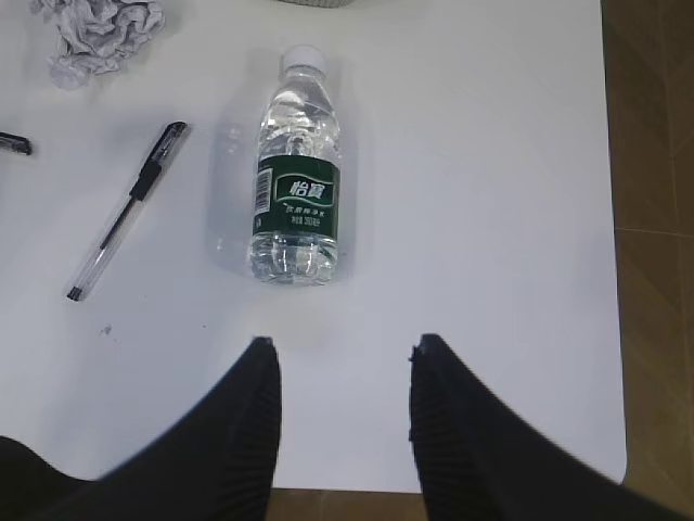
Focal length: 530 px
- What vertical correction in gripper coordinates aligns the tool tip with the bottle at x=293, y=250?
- Shift 0.078 m down.
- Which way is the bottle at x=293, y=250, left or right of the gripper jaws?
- Confirmed: left.
